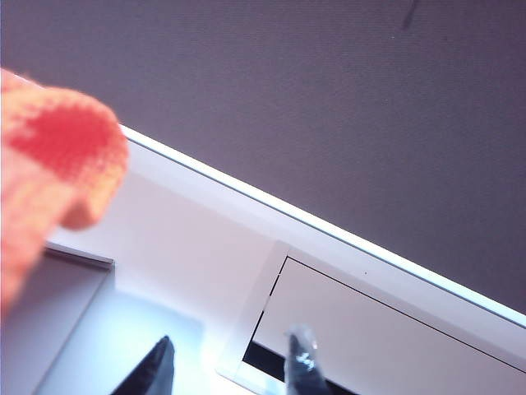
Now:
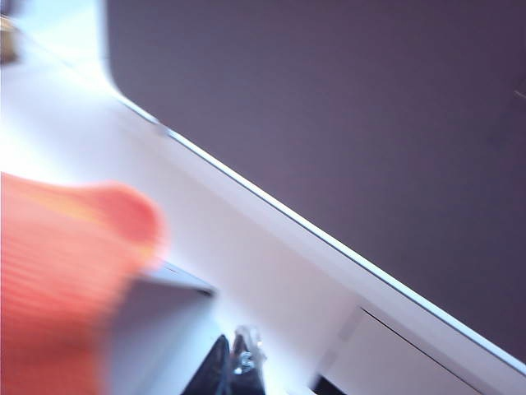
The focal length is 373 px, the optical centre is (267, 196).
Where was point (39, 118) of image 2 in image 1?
out of view
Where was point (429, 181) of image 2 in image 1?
[342, 88]
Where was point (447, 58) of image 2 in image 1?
out of view
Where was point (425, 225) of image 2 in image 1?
[341, 144]
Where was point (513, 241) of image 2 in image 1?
[436, 145]
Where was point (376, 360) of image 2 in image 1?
[305, 306]
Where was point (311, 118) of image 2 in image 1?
[191, 24]
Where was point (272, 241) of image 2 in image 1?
[168, 195]
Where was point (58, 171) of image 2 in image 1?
out of view
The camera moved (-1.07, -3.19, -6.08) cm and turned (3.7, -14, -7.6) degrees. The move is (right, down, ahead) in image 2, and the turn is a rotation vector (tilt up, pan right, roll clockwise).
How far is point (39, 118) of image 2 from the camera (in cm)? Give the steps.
Match in image 1: out of view, so can't triangulate
Depth by eye ≈ 44.3 cm
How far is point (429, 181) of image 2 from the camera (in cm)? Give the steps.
Match in image 1: (342, 88)
Lens distortion: small
Corrected for the turn = (342, 88) rotated by (-3.7, 14, 7.6) degrees = (455, 123)
Disparity in y = 123 - 181 = -58 px
Pixels from centre = 123 - 196 = -73 px
Depth = (focal length · move down - pixels from centre · move ahead) / disparity = (373 · (-3.19) - (-73) · (-6.08)) / (-58) = (-1189.87 - 443.84) / (-58) = -1633.71 / (-58) = 28.2 cm
